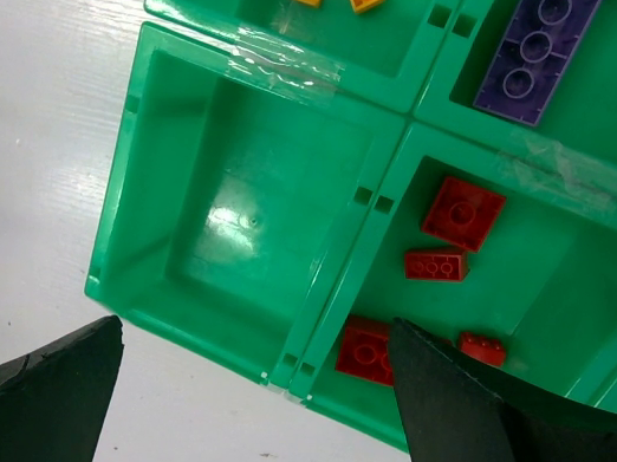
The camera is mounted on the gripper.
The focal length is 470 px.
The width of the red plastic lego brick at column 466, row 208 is 3.2 centimetres.
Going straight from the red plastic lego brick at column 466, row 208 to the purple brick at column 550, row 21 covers 8.9 centimetres.
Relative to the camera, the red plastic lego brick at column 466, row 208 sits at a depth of 24.0 centimetres.
